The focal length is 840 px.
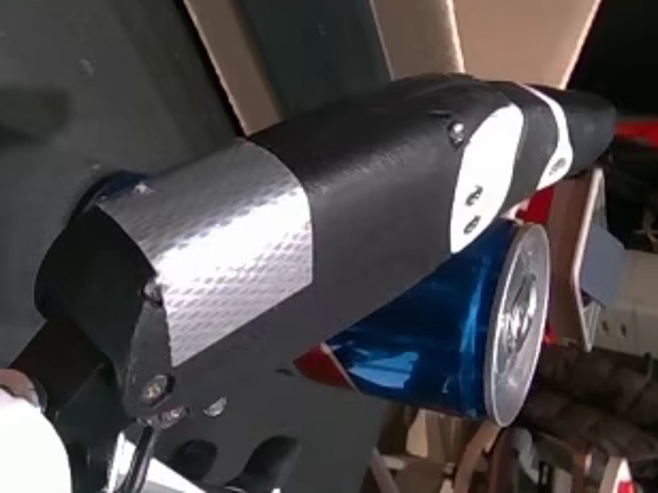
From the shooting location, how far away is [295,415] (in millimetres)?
396

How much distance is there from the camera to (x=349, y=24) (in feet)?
0.841

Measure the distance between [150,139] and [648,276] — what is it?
408.3cm

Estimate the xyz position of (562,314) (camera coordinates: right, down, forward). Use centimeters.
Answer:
(53.7, 15.8, 198.0)

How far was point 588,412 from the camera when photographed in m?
2.167

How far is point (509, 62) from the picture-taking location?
1.248ft

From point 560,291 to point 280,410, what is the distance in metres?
1.620

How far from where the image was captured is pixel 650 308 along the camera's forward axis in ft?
13.131

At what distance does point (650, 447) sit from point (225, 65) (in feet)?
6.797

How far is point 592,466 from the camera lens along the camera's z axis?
2081mm

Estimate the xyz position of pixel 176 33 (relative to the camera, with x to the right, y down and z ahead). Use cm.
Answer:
(-5.1, -7.1, 27.9)

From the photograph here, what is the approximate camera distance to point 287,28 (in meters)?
0.267

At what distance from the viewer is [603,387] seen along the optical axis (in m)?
2.184

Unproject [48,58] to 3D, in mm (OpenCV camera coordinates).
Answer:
(-78, -52, 230)

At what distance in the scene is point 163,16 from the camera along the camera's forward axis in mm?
272
